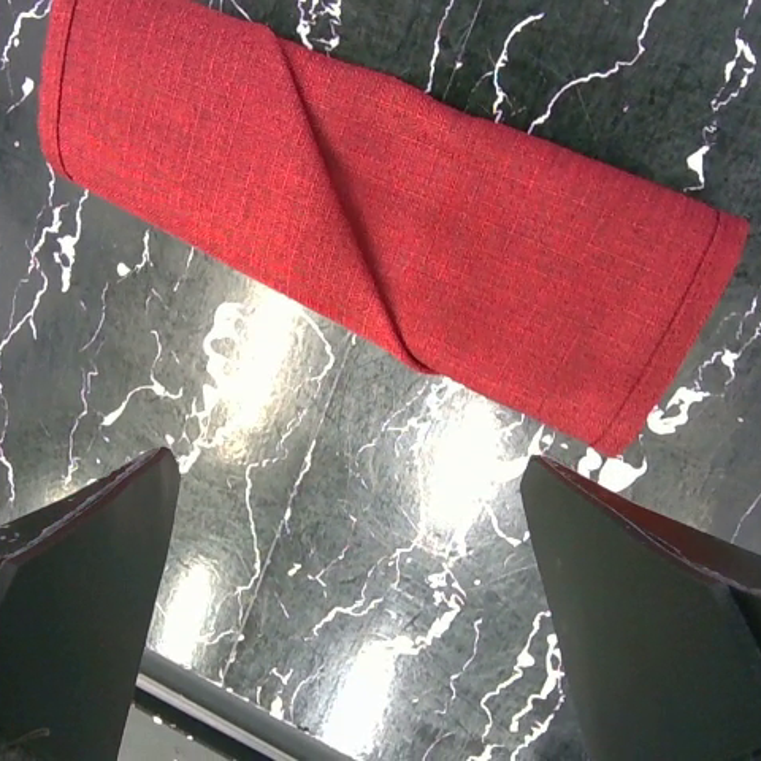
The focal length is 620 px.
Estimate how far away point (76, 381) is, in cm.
31.0
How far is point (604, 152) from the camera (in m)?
0.221
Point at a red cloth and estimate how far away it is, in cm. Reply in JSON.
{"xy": [522, 270], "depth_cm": 21.6}
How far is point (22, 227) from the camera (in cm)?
29.6
